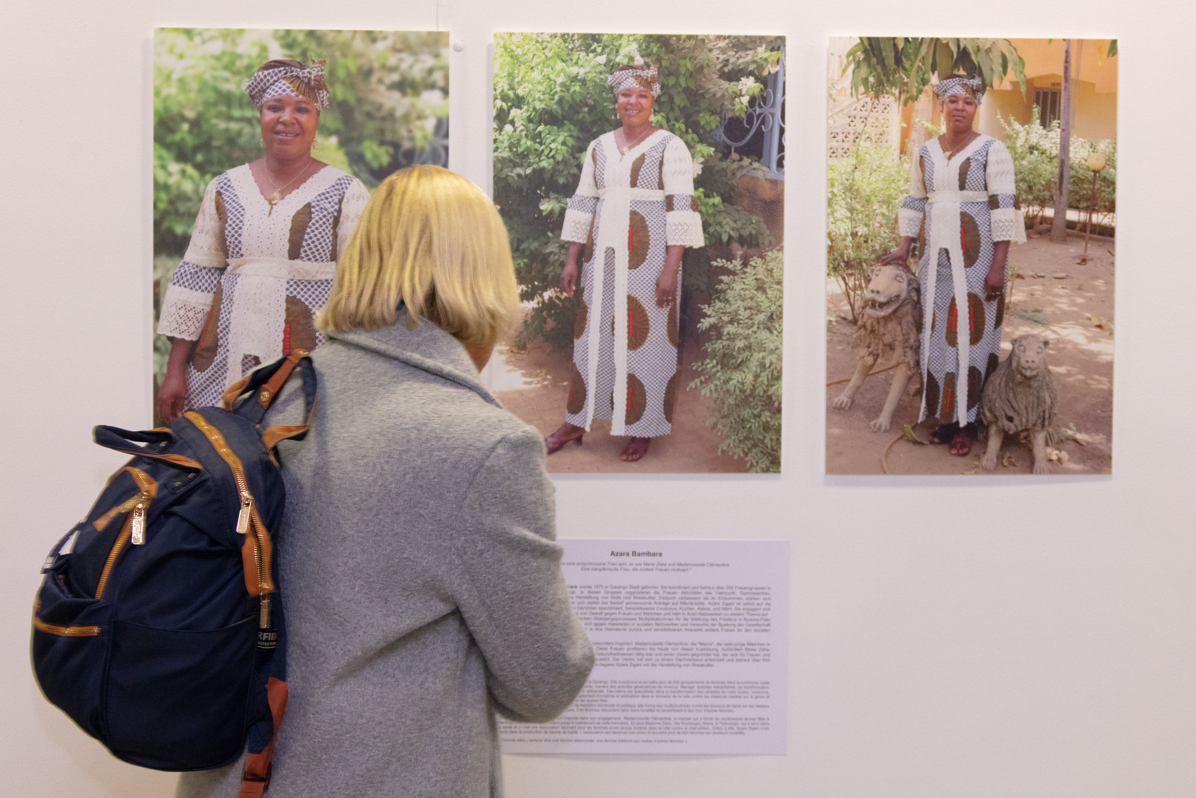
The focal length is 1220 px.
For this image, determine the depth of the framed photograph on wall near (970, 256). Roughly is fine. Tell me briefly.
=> That's 169 centimeters.
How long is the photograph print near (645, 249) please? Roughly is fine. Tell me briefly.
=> It's about 60 centimeters long.
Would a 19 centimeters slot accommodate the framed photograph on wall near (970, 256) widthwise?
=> No.
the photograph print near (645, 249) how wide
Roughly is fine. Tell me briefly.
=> I'd estimate 37 centimeters.
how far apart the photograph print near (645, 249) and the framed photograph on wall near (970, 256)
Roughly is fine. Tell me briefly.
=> Roughly 45 centimeters.
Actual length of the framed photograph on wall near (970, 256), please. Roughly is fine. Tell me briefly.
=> It's about 60 centimeters long.
